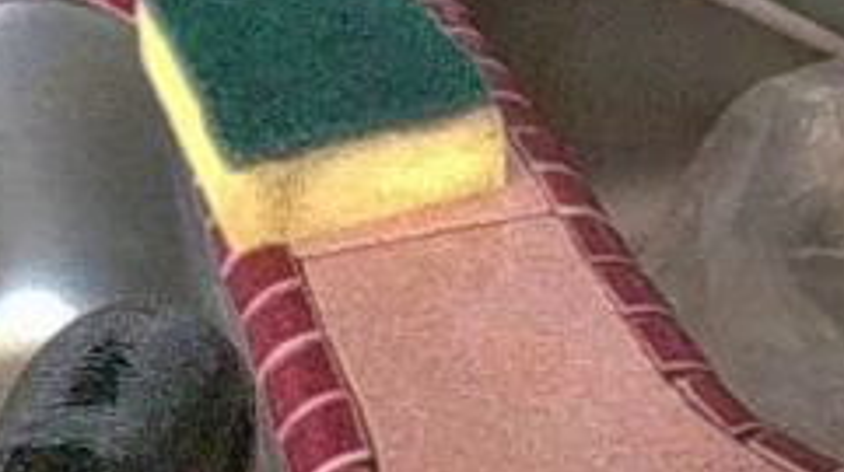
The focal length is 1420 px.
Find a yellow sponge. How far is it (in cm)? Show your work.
Location: (327, 110)
Edge pixels: (171, 121), (460, 49)
Size in the image = sqrt((460 - 171)^2 + (121 - 49)^2) = 298 px
Real size ≈ 7.2 cm
Depth = focal length * real size / size in the image = 1420 * 7.2 / 298 = 34.3 cm
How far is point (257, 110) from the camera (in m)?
0.323
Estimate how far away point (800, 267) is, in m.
0.488
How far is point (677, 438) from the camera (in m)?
0.269
